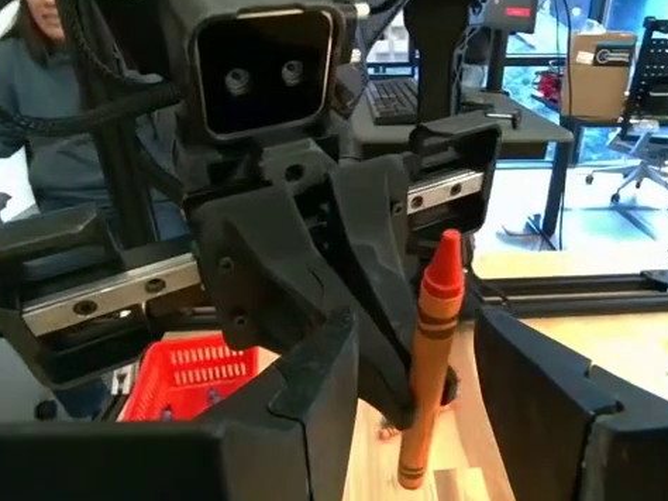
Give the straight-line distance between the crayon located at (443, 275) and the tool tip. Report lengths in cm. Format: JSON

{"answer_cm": 2.4}

